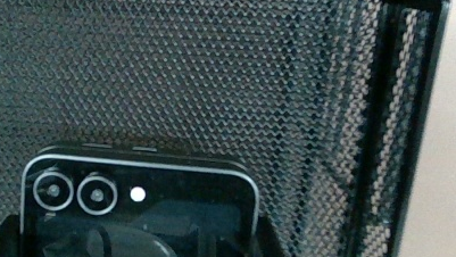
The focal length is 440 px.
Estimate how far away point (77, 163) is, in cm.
13.1
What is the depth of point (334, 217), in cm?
18.6
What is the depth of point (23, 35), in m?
0.28
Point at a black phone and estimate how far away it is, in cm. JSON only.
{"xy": [135, 235], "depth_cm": 13.4}
